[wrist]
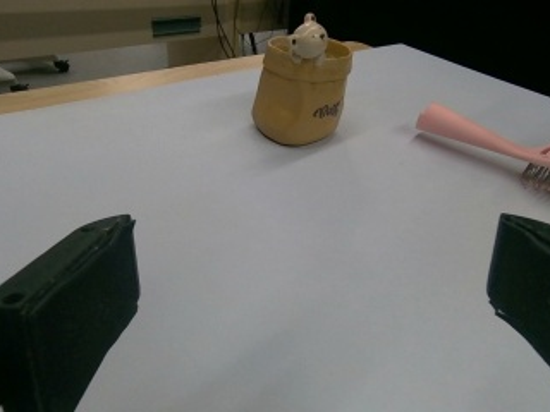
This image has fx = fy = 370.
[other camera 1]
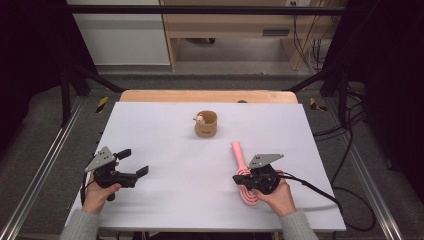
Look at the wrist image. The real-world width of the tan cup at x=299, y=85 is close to 72mm.
